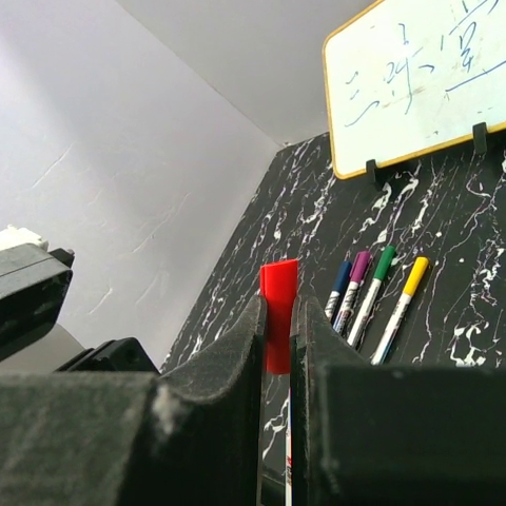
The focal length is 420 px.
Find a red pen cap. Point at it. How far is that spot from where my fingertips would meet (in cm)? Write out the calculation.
Where the fingertips would meet: at (284, 303), depth ≈ 14.9 cm
Red pen cap: at (279, 274), depth ≈ 14.1 cm
Forward = object depth - fingertip depth = 14.1 - 14.9 = -0.8 cm
Right of the fingertips ≈ -0.1 cm
Down from the fingertips ≈ -1.1 cm
Distance = √(forward² + right² + down²) = √((-0.8)² + (-0.1)² + (-1.1)²) = 1.4 cm
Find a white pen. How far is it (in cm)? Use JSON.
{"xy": [420, 266], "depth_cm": 41.2}
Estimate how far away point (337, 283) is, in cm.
49.3
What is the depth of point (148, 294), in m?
0.77
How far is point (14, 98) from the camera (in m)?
0.65
